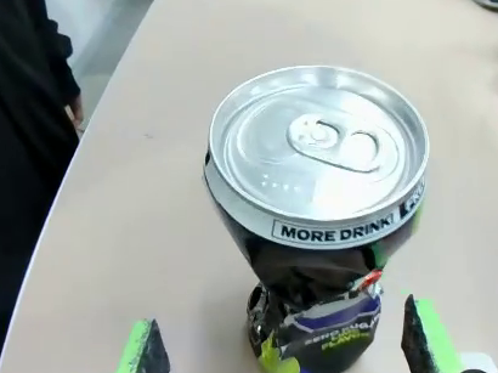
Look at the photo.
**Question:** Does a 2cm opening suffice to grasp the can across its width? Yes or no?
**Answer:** No

